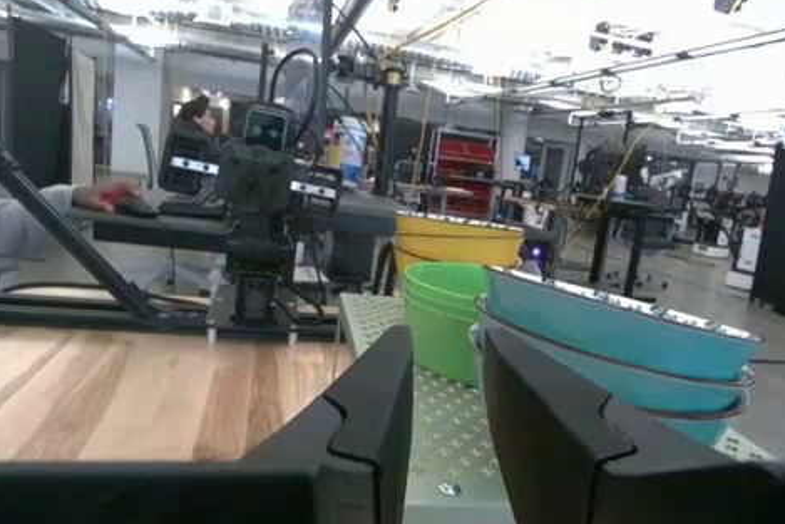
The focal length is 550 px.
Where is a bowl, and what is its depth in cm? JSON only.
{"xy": [648, 335], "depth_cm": 20.9}
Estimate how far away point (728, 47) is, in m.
4.912
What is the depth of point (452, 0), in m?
4.638
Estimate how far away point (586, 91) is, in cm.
508.4
